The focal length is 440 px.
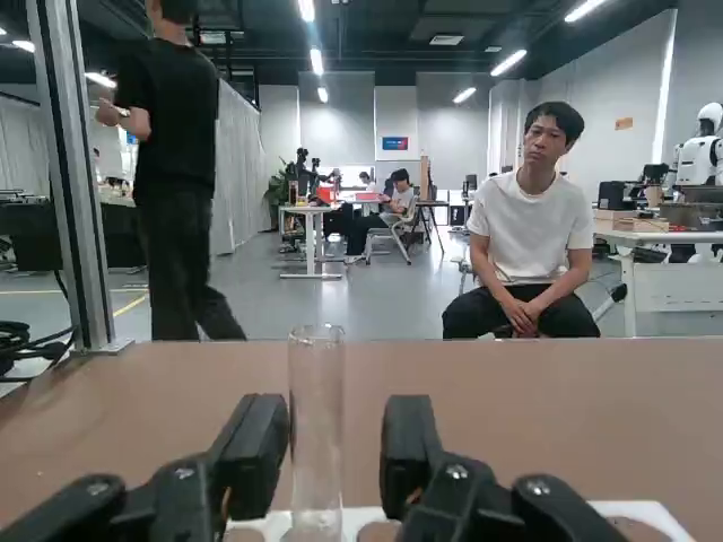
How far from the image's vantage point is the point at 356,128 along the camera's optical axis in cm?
665.9

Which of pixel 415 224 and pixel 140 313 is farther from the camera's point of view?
pixel 415 224

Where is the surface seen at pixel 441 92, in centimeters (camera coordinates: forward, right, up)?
(646.3, 113.1, 273.0)

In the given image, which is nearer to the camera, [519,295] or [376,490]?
[376,490]

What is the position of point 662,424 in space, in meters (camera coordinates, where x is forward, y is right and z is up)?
(0.415, 0.285, -0.142)

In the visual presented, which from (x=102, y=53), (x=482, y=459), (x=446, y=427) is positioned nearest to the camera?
(x=482, y=459)

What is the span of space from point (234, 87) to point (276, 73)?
70.0 cm

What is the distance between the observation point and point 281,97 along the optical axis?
6.686m

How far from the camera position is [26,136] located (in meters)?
5.739

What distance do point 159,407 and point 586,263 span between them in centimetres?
151.2

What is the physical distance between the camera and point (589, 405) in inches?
17.69

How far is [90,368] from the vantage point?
1.789 feet

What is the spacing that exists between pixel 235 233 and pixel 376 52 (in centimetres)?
337.8

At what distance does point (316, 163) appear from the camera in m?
6.671

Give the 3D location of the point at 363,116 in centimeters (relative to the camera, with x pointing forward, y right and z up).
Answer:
(662.3, -2.7, 241.4)

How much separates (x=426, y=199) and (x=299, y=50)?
3.021m

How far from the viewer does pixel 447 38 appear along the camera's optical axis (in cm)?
617.5

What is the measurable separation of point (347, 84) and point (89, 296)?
6646 mm

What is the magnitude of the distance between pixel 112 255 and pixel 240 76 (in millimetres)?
3498

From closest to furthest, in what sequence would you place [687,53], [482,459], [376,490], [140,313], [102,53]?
[376,490], [482,459], [140,313], [687,53], [102,53]

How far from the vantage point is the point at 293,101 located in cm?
667.9

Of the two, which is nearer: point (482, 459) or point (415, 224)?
point (482, 459)

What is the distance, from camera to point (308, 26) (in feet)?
19.912
